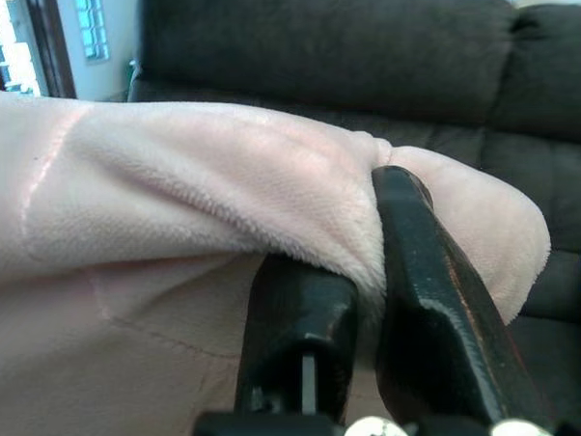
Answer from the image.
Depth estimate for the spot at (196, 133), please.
roughly 67 millimeters
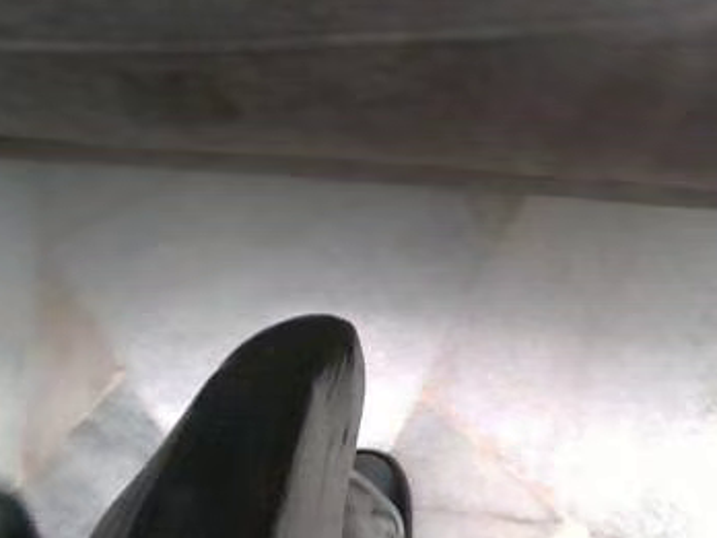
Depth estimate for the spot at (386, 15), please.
roughly 329 millimeters
